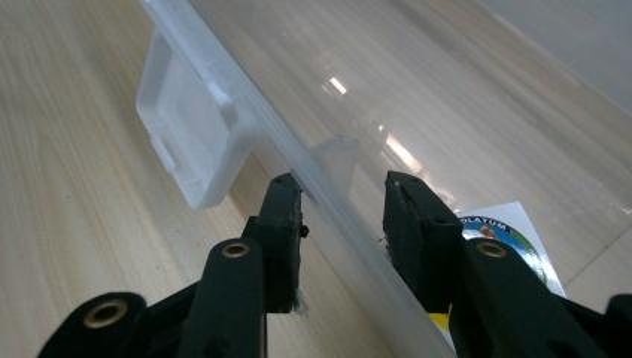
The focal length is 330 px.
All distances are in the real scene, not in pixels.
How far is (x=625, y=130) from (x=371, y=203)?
16.9cm

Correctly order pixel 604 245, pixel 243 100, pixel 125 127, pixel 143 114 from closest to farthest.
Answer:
pixel 243 100 < pixel 143 114 < pixel 604 245 < pixel 125 127

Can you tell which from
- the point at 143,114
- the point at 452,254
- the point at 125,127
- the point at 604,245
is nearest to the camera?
the point at 452,254

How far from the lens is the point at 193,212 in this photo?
0.615ft

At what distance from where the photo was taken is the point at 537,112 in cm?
20.9

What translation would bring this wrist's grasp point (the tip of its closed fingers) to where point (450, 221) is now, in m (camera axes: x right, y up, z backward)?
(0.022, -0.003, 0.038)

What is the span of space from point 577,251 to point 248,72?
0.227m

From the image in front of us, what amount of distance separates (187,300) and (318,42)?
21.5 cm

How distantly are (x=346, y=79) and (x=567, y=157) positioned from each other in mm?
146

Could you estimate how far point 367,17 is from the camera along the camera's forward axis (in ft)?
0.811

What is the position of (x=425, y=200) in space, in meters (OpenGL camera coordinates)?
(0.029, -0.006, -0.084)

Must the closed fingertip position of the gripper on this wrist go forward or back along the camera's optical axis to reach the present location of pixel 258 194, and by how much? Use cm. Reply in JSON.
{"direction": "forward", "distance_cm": 7.8}

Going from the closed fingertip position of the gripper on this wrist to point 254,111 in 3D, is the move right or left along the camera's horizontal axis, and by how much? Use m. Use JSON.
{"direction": "left", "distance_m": 0.027}

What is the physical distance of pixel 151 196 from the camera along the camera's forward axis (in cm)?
19.2

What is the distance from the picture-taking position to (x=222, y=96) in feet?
0.314

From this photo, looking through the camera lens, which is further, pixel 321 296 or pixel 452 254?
pixel 321 296

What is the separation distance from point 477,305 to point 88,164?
22.6cm

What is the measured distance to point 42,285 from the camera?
173 mm

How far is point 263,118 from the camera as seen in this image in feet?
0.300

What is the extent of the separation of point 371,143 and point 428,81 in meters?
0.065

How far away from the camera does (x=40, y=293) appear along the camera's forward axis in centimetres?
17.2

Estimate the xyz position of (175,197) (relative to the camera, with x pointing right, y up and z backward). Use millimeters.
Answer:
(-83, -11, -191)

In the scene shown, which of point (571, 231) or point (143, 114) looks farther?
point (571, 231)

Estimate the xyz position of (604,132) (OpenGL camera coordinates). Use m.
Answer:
(0.182, 0.029, -0.202)

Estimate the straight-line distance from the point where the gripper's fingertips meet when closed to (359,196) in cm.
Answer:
7.8

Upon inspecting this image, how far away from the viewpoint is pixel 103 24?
0.252m
